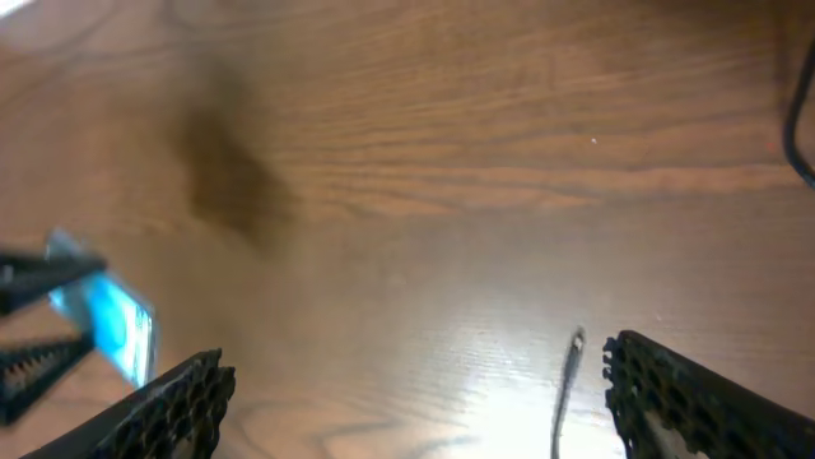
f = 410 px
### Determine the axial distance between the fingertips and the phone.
187 millimetres

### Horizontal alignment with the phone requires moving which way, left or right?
left

